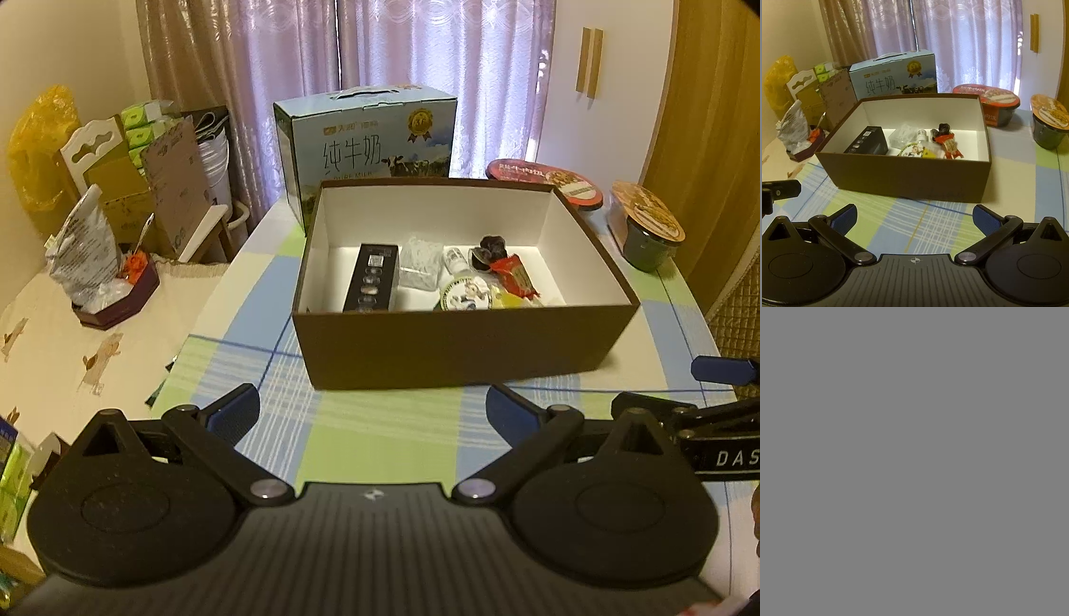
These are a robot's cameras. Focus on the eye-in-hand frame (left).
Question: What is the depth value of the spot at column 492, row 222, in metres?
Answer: Looks like 0.488 m.

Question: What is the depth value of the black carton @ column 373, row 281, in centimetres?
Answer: It's about 35.7 cm away.

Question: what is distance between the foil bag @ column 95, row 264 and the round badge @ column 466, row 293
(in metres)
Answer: My estimate is 1.009 m.

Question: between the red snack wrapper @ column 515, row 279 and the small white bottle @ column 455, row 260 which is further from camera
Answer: The small white bottle sits farther back.

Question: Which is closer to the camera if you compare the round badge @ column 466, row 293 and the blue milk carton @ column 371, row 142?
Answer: I'd say the round badge.

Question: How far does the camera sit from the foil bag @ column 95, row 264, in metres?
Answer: Roughly 0.801 m.

